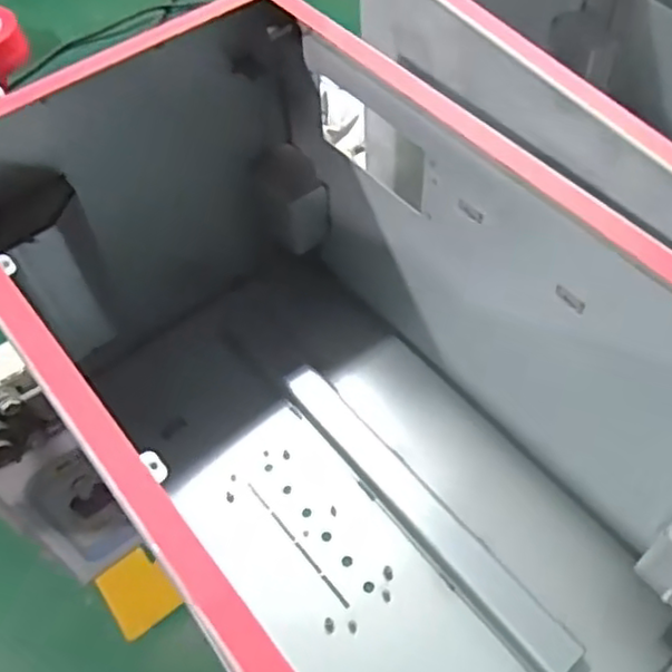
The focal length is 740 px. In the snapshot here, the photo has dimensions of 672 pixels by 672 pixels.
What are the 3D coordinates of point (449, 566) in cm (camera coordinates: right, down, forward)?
(9.4, 19.0, 61.4)

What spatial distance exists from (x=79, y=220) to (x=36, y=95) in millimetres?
100

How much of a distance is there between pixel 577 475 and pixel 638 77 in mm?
448

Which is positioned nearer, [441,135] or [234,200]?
[441,135]

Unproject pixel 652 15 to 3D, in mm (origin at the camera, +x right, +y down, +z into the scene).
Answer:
(323, -327, 731)

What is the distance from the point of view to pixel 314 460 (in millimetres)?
679

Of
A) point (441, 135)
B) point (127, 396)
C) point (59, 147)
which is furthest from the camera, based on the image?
point (127, 396)

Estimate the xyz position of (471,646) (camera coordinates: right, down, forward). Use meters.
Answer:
(0.106, 0.241, 0.581)

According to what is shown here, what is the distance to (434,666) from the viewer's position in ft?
1.891

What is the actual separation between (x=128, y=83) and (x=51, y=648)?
105.2 centimetres

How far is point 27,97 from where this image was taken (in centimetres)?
52.2

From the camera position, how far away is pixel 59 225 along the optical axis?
22.13 inches

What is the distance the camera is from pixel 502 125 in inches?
21.47

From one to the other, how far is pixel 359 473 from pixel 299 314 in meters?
0.195

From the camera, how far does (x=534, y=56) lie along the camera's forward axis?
500 mm

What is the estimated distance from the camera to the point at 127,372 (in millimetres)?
726

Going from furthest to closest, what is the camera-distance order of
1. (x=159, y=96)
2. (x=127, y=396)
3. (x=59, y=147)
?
1. (x=127, y=396)
2. (x=159, y=96)
3. (x=59, y=147)

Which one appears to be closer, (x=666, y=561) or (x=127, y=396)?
(x=666, y=561)

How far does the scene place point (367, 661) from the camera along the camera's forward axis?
582 millimetres

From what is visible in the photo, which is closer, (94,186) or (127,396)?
(94,186)

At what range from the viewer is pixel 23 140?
53.9cm

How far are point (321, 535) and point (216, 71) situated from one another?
1.372 ft

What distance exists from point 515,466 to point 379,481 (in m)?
0.121
